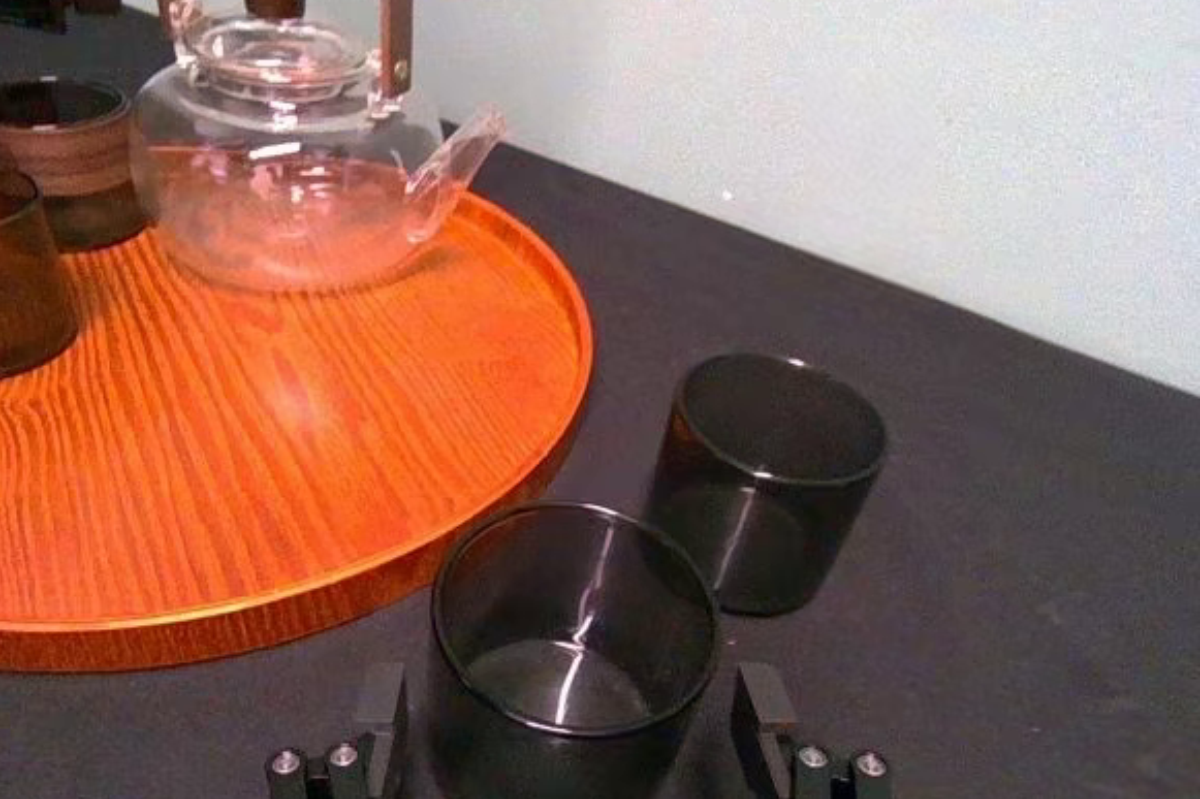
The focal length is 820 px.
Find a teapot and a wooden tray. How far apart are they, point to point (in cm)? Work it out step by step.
Teapot: pixel (294, 168), depth: about 33.7 cm
Wooden tray: pixel (238, 471), depth: about 28.2 cm
Difference across the image: about 12.4 cm
Depth difference = 33.7 - 28.2 = 5.5 cm
Straight-line distance = sqrt(difference across the image^2 + depth difference^2) = sqrt(12.4^2 + 5.5^2) = 13.6 cm
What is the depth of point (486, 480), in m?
0.292
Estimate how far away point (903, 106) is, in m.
0.416
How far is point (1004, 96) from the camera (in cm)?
38.9
